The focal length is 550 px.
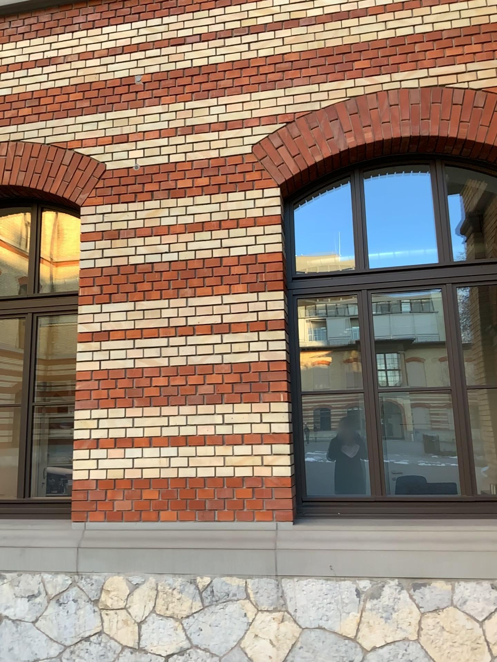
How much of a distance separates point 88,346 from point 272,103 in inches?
90.1

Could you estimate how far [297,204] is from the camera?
166 inches

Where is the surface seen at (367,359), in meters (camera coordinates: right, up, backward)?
(0.86, -0.25, -3.93)

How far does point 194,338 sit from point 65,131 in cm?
207

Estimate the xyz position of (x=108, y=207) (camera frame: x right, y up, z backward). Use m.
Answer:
(-1.07, 0.91, -4.25)

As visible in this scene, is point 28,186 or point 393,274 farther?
point 28,186

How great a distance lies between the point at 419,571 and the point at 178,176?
3.17 metres

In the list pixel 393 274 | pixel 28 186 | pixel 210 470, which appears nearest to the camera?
pixel 210 470

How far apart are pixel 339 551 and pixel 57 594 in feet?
6.24

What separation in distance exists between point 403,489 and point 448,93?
9.15 ft

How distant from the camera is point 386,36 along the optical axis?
409 cm

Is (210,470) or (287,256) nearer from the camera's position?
(210,470)

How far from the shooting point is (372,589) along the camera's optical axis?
10.9 feet

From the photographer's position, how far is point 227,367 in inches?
151

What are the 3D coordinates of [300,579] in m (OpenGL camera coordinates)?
(0.33, -1.58, -3.40)

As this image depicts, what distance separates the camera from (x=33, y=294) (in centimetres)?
452

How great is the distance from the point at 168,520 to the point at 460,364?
7.43 feet

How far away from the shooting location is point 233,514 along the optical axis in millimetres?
3652

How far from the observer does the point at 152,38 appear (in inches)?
175

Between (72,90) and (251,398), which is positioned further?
(72,90)

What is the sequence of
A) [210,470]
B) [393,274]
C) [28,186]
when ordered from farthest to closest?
[28,186] → [393,274] → [210,470]

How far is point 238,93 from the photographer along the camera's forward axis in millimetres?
4227

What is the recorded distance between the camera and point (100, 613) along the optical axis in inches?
142
